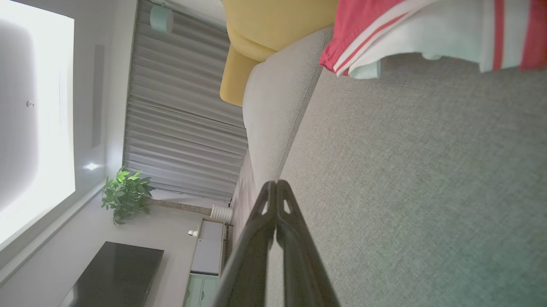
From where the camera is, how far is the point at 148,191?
313.6 cm

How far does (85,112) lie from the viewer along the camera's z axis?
281.1cm

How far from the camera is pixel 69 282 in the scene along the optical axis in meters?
2.074

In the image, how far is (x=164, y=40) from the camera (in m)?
3.034

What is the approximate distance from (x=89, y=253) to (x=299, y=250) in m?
3.365

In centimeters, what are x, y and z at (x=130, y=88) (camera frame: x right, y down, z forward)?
(-221.7, -128.6, 321.6)

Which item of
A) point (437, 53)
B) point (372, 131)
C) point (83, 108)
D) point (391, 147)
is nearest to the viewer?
point (437, 53)

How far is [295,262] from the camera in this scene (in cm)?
6.3

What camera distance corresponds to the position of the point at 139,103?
3.318 m

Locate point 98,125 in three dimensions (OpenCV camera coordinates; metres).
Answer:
(-2.661, -0.692, 3.119)

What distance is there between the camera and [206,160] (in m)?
3.854

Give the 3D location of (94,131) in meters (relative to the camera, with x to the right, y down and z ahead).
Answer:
(-2.680, -0.592, 3.071)

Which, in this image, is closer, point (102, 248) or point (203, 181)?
point (102, 248)

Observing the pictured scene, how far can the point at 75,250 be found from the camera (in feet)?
7.868

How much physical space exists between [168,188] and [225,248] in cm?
172.2

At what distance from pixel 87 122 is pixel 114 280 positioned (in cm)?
220.2

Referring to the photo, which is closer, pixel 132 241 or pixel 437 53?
pixel 437 53

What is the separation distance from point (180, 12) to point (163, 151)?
2146 millimetres

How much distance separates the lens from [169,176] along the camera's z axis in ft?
12.688

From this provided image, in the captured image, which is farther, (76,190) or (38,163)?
(76,190)

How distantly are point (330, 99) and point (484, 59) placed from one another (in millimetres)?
187

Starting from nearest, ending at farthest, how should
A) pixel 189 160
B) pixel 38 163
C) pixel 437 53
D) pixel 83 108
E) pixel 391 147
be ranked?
pixel 437 53
pixel 391 147
pixel 38 163
pixel 83 108
pixel 189 160

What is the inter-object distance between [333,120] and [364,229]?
0.136 m
